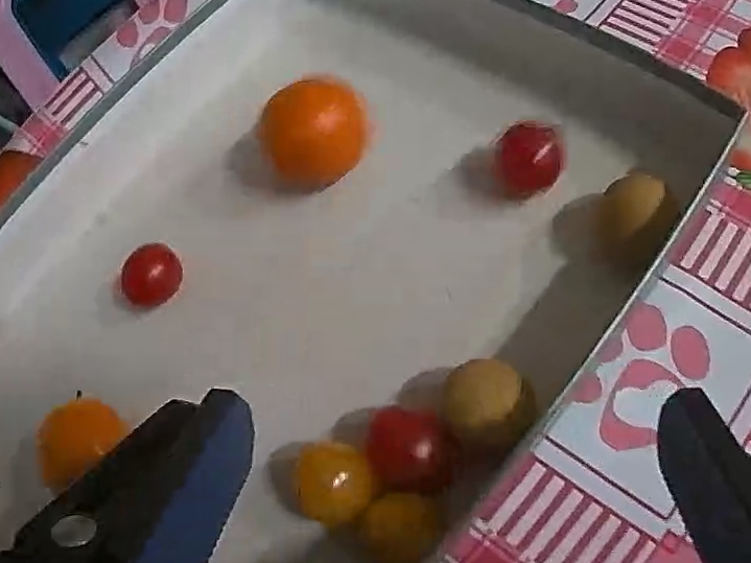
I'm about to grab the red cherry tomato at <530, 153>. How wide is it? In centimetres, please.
Maybe 2.2 centimetres.

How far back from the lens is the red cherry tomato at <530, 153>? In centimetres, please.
Looks like 20.5 centimetres.

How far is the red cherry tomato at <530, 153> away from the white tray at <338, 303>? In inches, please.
I'd say 3.1 inches.

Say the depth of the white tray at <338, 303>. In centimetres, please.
Maybe 20.8 centimetres.

